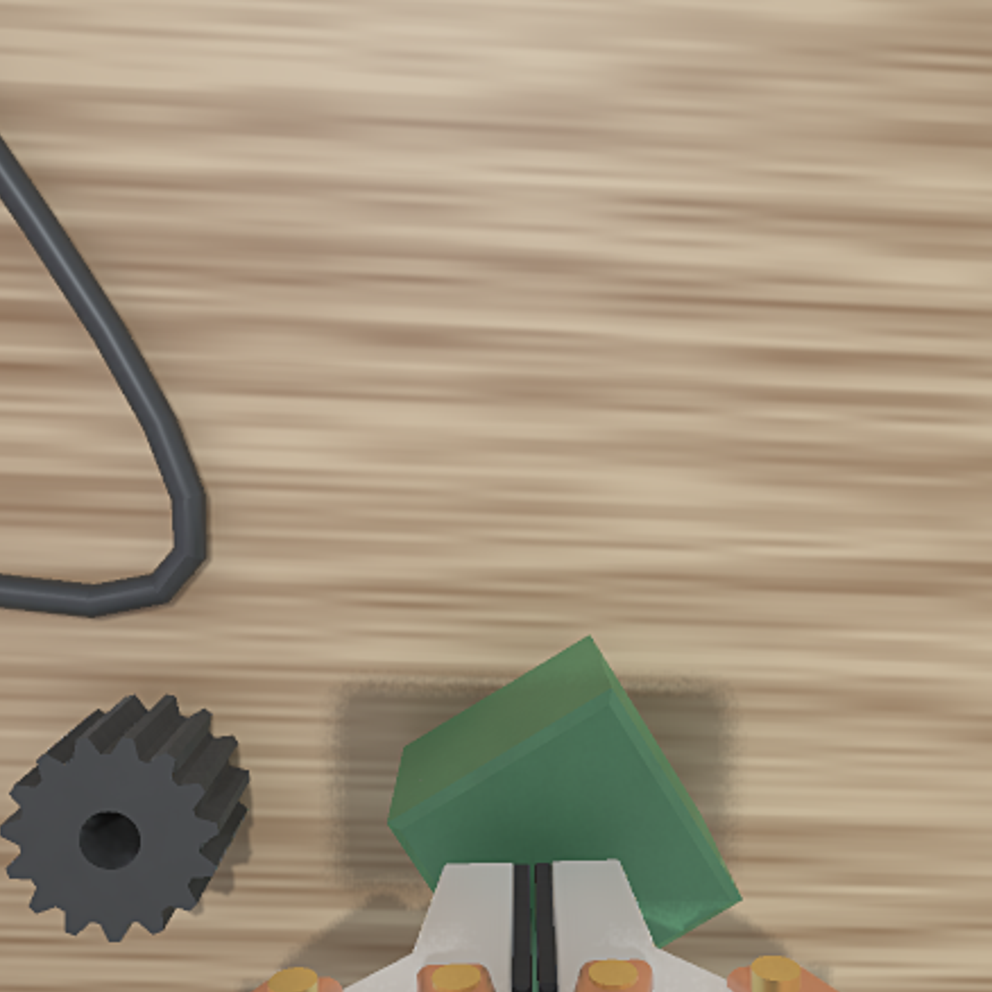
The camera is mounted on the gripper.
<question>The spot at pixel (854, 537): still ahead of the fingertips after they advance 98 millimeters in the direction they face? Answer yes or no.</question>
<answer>No</answer>
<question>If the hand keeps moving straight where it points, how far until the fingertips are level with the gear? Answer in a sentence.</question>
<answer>Counting only the direction the gripper points, the gear is ahead of the jaw tips by 17 millimeters.</answer>
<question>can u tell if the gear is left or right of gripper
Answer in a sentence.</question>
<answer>Aligning the TCP with the gear requires a shift to the left.</answer>
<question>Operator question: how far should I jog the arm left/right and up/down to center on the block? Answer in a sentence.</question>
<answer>Getting the TCP in line with the block takes 3 millimeters right and 14 millimeters up.</answer>
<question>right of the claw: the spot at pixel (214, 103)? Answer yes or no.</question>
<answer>No</answer>
